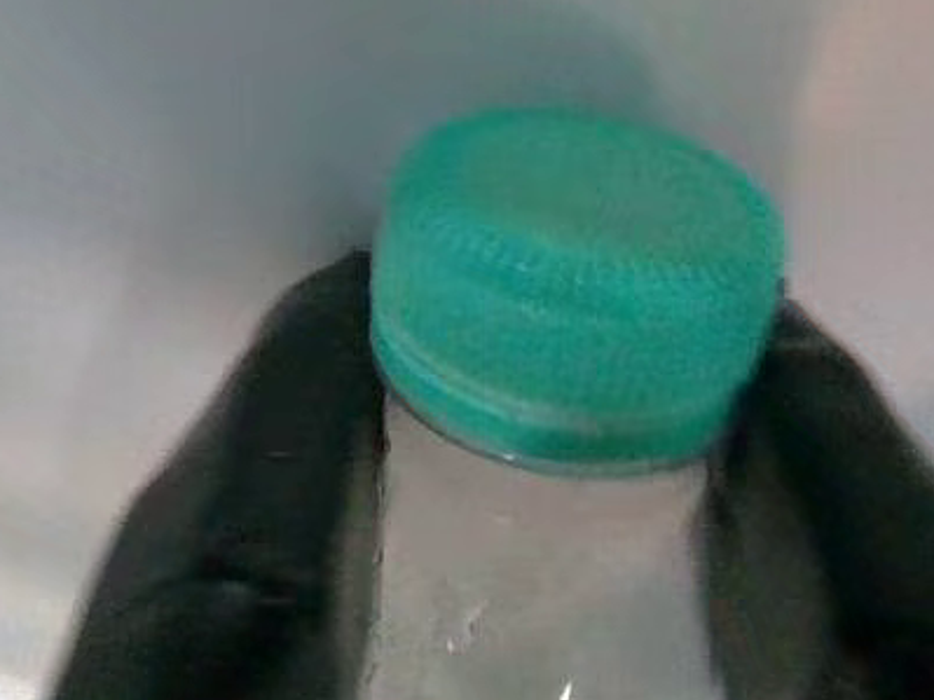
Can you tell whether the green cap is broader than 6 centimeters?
no

